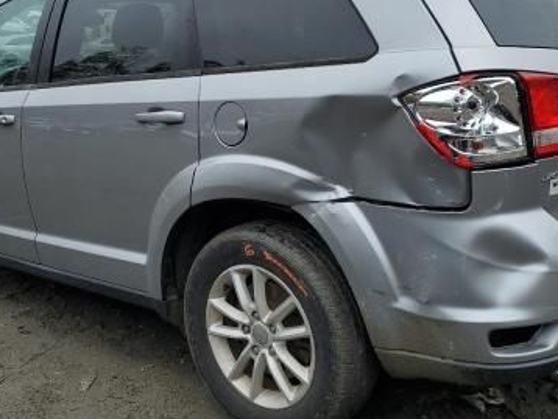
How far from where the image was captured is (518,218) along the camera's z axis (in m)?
2.38

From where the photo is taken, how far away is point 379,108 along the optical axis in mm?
2447

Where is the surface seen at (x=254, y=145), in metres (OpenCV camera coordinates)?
(-0.08, -0.22, 2.77)

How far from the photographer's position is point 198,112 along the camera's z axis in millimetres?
2953

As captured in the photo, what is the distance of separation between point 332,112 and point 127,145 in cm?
103

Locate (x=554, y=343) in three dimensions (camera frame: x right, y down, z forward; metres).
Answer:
(0.80, 0.39, 2.41)

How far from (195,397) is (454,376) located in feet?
4.25

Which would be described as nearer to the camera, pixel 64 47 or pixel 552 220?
pixel 552 220

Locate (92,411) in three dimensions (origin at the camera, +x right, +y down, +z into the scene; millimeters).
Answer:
(-760, 825, 3320)

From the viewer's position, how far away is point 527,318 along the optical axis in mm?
2360

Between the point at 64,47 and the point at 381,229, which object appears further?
the point at 64,47

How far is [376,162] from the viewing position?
2.47 metres

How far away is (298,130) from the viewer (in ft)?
8.65

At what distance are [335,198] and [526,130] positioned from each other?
0.61 metres

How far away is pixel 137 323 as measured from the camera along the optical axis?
13.8 feet

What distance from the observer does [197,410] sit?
3297 millimetres

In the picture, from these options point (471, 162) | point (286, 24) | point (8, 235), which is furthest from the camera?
point (8, 235)

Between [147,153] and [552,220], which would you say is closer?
[552,220]

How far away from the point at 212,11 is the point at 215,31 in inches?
3.6

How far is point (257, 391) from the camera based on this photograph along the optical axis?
300 centimetres

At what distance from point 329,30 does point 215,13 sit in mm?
568

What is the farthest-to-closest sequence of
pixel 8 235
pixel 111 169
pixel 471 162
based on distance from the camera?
pixel 8 235 > pixel 111 169 > pixel 471 162

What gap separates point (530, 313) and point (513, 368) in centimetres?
18
